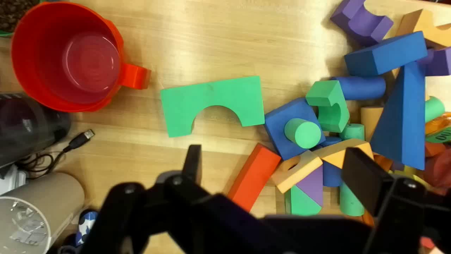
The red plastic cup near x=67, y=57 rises 7.9 cm from the table.
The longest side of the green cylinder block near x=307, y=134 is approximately 5.6 cm.
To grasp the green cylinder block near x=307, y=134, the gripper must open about 3.5 cm.
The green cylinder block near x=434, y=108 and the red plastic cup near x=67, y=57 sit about 58.3 cm from each other.
